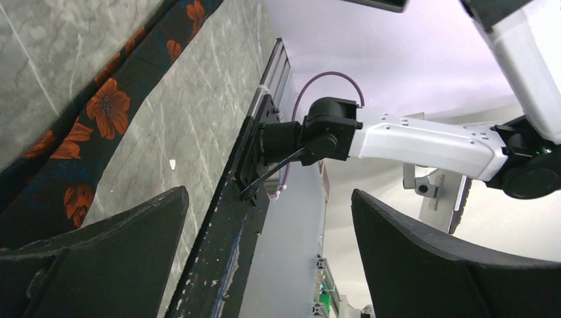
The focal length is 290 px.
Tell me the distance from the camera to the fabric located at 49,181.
13.8 centimeters
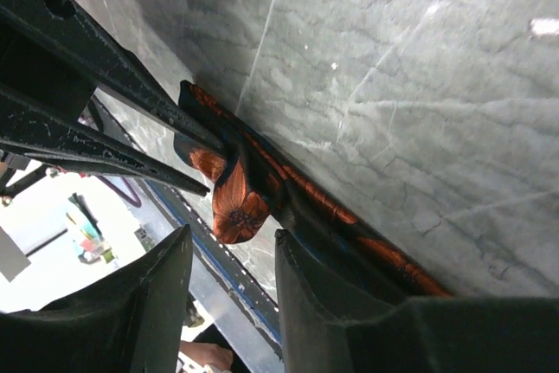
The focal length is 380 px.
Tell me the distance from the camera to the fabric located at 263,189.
14.5 centimeters
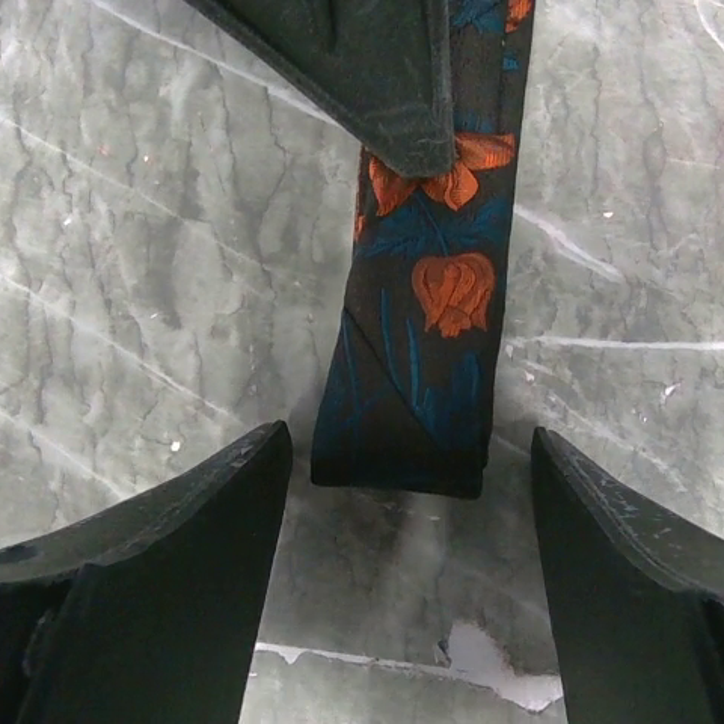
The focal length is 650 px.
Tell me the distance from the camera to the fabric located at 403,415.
15.0 centimeters
